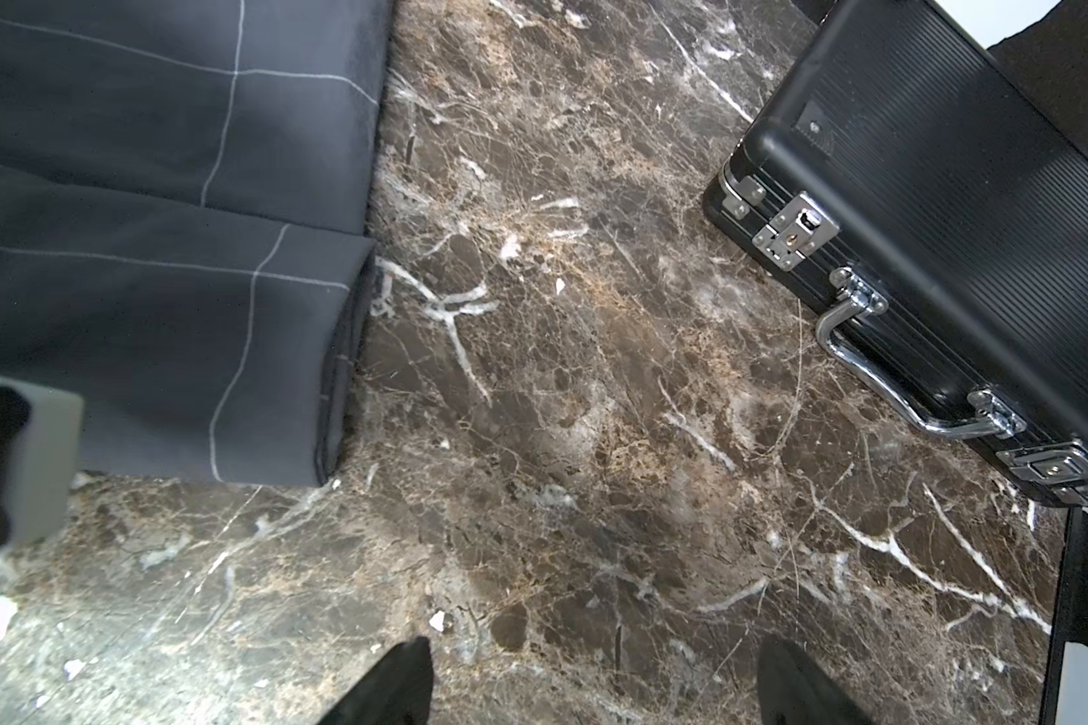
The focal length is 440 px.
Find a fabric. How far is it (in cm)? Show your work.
Pixel: (189, 314)
Endpoints: (118, 472), (173, 201)
Span in pixels = √((173 − 118)² + (472 − 201)²) = 277 px
Actual span ≈ 10.7 cm
Distance = focal length × actual span ÷ span in pixels = 440 × 10.7 ÷ 277 = 17.0 cm
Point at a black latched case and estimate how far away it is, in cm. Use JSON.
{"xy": [987, 272], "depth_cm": 24.1}
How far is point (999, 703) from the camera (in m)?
0.251
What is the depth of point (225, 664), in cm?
16.0
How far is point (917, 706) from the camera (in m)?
0.235
